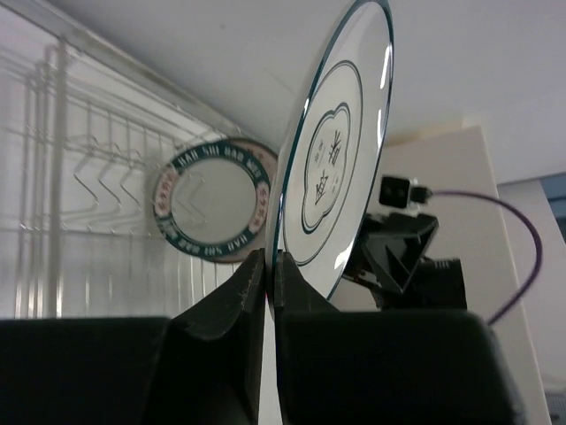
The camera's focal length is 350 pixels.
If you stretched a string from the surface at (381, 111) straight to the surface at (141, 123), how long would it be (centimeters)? 44.5 cm
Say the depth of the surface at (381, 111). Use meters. 0.206 m
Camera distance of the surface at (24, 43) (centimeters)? 39.6 cm
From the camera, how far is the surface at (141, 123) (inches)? 21.2 in
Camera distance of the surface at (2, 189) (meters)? 0.352 m
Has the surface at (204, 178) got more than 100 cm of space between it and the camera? no
